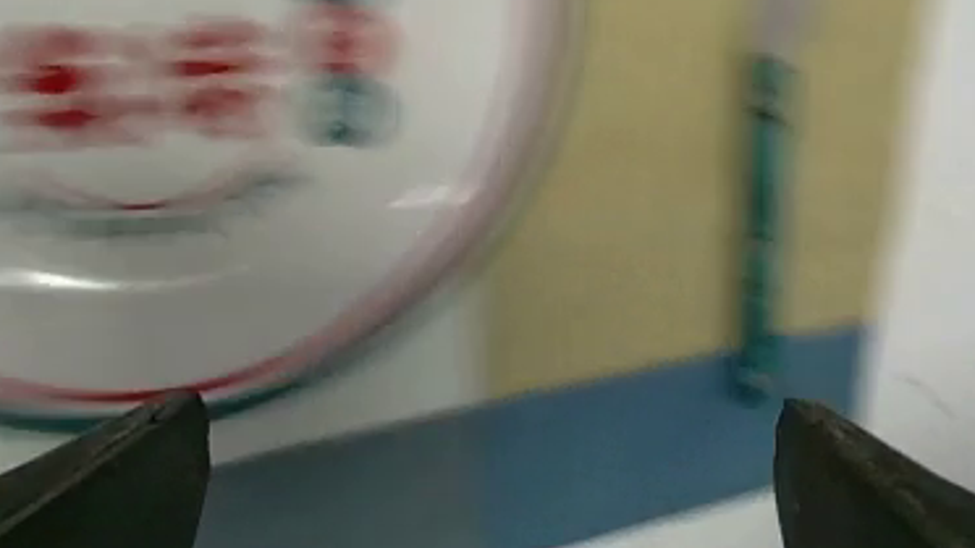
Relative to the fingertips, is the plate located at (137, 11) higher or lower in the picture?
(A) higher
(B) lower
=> (A)
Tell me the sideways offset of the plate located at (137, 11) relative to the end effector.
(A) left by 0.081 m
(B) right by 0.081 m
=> (A)
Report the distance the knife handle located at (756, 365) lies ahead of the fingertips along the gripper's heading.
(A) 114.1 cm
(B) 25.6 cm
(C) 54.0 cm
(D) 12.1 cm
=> (D)
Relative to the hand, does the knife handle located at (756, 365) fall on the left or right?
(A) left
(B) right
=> (B)
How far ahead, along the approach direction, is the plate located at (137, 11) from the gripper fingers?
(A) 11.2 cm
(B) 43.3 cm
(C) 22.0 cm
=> (A)
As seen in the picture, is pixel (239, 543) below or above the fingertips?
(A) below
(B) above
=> (A)
